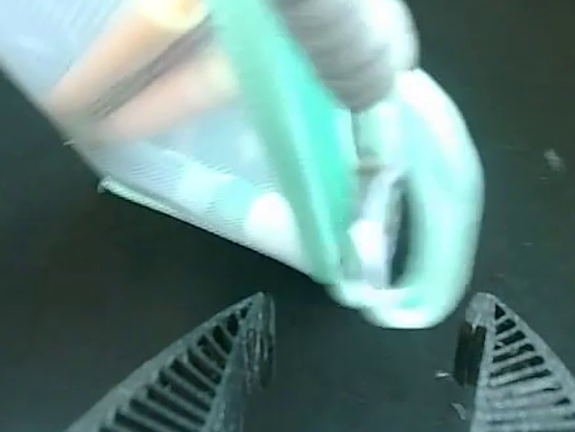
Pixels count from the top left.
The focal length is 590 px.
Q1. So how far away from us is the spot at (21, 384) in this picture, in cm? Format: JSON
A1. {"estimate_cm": 22.0}

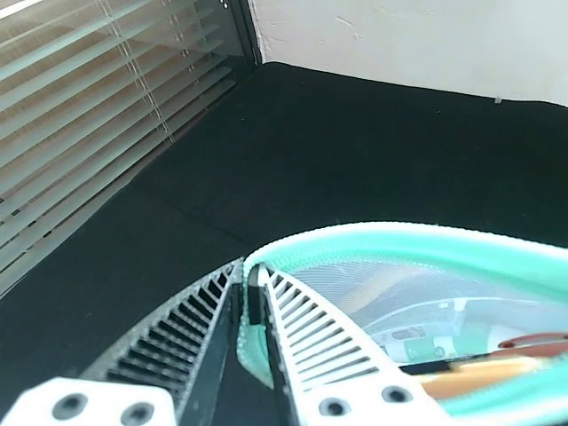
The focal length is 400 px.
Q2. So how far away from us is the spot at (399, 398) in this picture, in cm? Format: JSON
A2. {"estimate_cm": 7.6}

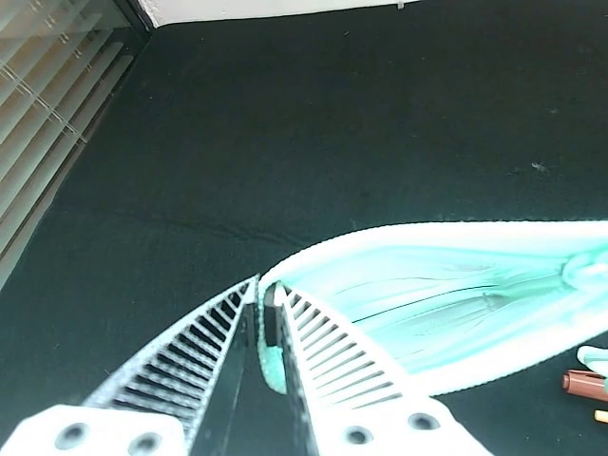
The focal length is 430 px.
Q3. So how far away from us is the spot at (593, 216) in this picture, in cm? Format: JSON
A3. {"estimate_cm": 31.5}

